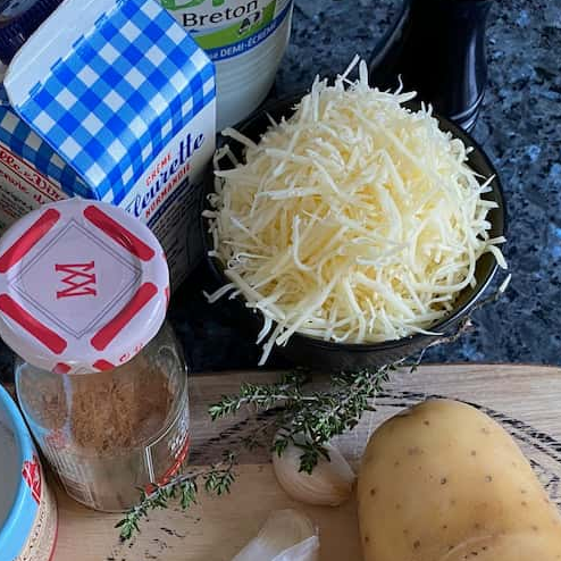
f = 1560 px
Longest visible extent of the thyme sprig at (284, 426) (cm)? -> 10.5 centimeters
will need to grip the black bowl, how wide is it
I need it in cm. -> 9.4 centimeters
How wide is the thyme sprig at (284, 426) from the gripper's point of view (cm)? -> 3.4 centimeters
